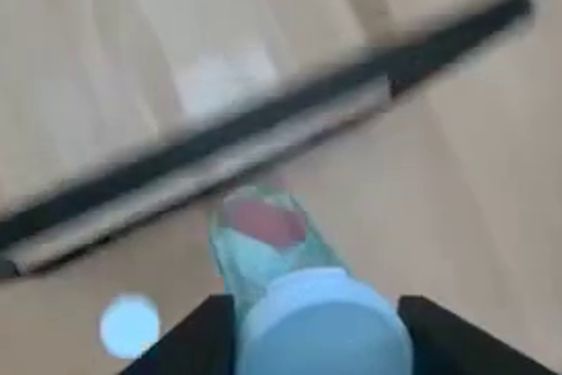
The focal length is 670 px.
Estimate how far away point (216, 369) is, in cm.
8.1
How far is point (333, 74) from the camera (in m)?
0.206
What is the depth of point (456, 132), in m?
0.370
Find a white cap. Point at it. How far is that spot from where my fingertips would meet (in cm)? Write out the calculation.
Where the fingertips would meet: pixel (319, 329), depth ≈ 10.9 cm
White cap: pixel (323, 330), depth ≈ 8.7 cm
Ahead = object depth - fingertip depth = 8.7 - 10.9 = -2.2 cm
Right of the fingertips ≈ -0.2 cm
Down from the fingertips ≈ -0.3 cm
Distance = sqrt(ahead^2 + right^2 + down^2) = sqrt((-2.2)^2 + (-0.2)^2 + (-0.3)^2) = 2.2 cm
